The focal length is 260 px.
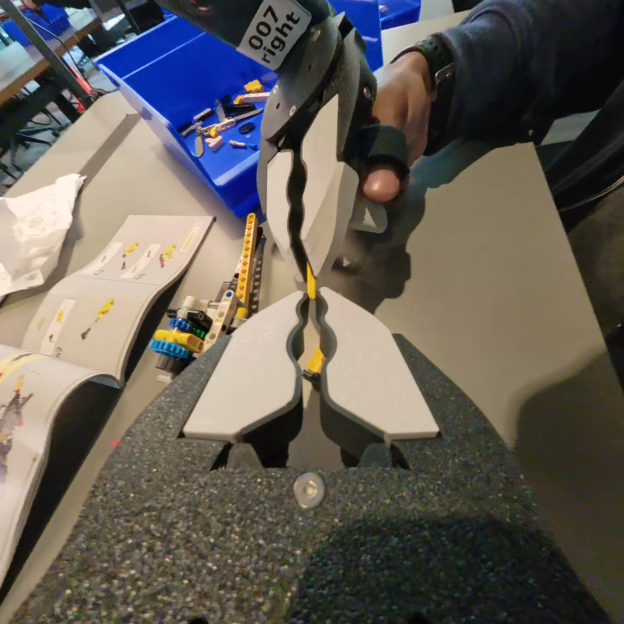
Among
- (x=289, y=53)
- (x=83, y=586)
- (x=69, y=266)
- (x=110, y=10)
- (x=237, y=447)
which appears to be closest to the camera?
(x=83, y=586)

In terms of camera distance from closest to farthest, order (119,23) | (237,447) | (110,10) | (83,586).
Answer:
(83,586) < (237,447) < (110,10) < (119,23)

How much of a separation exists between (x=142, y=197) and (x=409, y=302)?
1.206 feet

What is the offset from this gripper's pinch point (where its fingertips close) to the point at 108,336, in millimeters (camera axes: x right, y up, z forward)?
(-173, -31, 80)

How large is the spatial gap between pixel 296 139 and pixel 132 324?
19.6 centimetres

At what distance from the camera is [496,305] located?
183 mm

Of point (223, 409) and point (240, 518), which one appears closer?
point (240, 518)

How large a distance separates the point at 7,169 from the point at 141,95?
373.0 cm

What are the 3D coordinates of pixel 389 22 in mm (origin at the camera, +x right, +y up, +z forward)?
(159, 595, 539)

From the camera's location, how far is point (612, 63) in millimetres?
210

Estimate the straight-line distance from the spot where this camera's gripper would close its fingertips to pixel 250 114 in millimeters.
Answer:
376

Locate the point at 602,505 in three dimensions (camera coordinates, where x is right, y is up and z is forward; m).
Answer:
(0.140, -0.094, 0.126)

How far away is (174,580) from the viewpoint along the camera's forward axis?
0.040 meters

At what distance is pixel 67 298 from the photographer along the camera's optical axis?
0.829 feet

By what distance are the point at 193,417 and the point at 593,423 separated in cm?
20.0

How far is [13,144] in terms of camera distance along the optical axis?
2.702 m

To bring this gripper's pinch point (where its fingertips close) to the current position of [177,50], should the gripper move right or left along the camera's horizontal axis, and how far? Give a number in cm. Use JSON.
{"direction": "left", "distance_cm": 18.4}

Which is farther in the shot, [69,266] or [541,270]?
[69,266]

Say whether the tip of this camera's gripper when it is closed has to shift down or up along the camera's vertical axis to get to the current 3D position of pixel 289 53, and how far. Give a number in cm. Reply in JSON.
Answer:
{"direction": "up", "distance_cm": 15.8}

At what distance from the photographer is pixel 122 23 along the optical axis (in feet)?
5.848

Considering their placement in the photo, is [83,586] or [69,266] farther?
[69,266]

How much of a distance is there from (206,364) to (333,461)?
116 millimetres

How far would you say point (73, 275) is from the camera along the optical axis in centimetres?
27.8

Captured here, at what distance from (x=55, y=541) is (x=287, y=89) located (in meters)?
0.329

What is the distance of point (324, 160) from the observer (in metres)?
0.134

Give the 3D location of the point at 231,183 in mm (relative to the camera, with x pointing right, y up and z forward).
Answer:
(-72, 115, 235)

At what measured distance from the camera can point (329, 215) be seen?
130 millimetres
